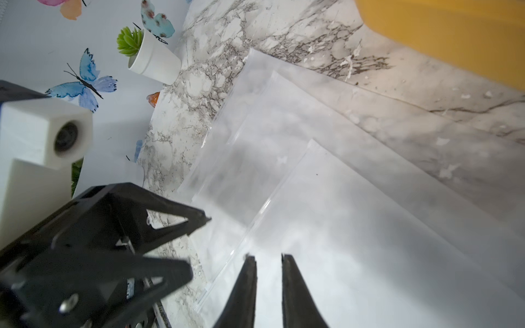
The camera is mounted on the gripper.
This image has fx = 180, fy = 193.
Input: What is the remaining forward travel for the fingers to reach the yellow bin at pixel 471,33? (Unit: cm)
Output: 4.8 cm
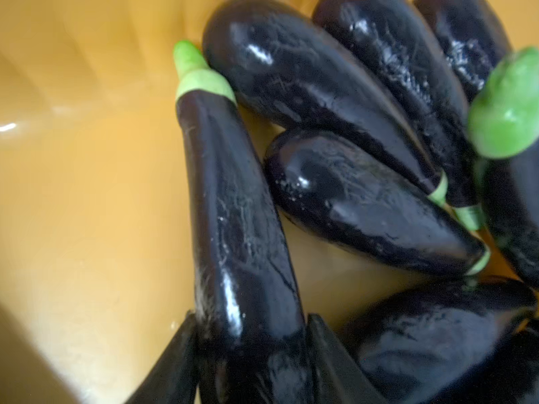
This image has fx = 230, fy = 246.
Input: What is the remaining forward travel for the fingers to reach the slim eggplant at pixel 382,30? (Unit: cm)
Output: 5.9 cm
